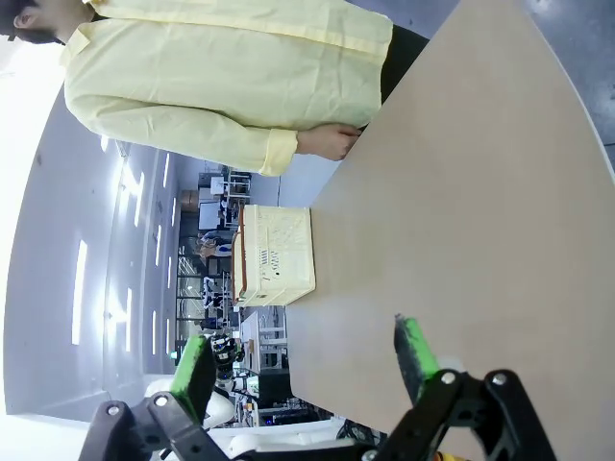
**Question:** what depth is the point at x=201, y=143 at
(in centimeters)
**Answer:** 63.3 centimeters

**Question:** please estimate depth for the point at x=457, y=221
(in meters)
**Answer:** 0.421 meters

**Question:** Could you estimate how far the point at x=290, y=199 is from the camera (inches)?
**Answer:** 149.4 inches

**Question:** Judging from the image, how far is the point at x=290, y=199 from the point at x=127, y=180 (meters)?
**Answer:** 2.617 meters

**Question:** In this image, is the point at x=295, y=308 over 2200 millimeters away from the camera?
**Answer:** Nope

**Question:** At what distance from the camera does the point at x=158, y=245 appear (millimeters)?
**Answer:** 5013 millimeters

